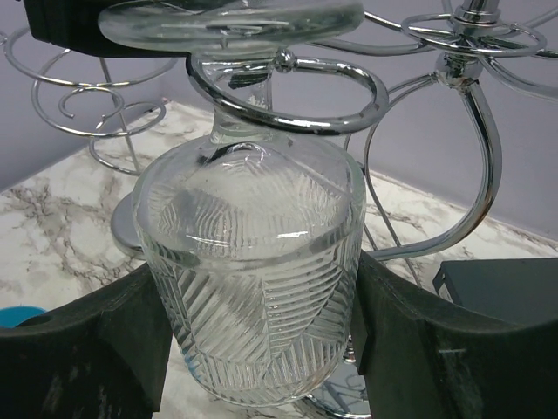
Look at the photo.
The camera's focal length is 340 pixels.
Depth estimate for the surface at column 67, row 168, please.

58.1 cm

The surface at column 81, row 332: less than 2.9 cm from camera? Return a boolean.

false

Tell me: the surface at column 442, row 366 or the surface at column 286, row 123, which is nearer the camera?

the surface at column 442, row 366

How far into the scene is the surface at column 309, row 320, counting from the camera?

10.3 cm

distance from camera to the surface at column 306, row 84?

58.5 cm

